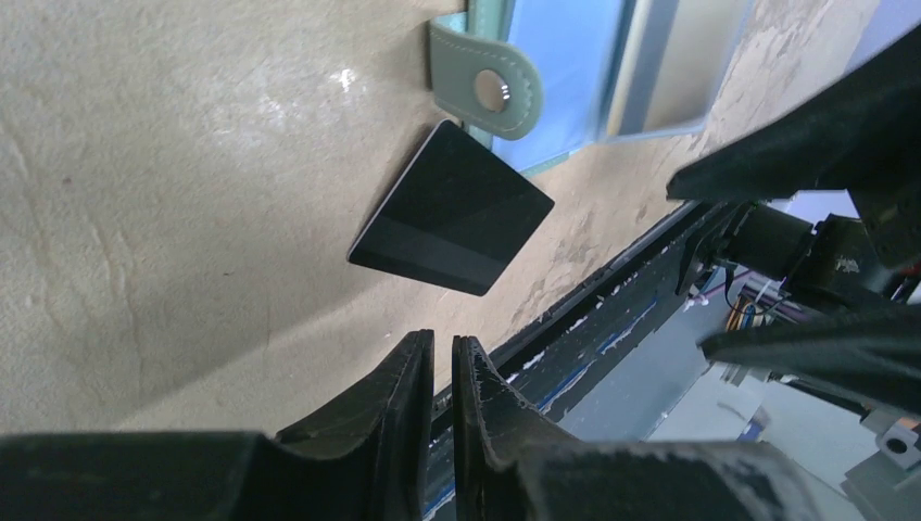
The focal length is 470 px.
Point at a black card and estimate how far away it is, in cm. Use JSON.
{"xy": [462, 212], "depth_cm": 16.8}
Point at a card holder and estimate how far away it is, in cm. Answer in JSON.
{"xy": [564, 75], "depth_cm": 16.5}
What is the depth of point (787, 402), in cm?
262.8
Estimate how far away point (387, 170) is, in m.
0.141
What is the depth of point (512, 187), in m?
0.178
